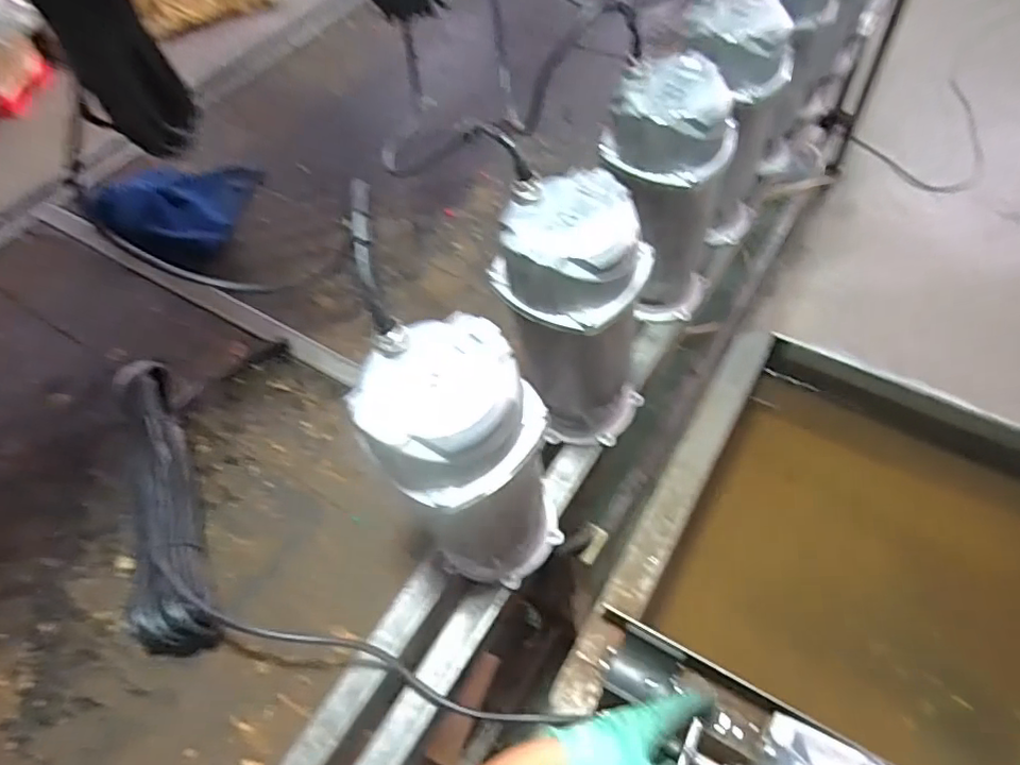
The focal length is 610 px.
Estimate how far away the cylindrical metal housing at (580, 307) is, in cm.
63.8
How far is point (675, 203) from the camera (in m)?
0.671
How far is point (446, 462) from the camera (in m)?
0.497
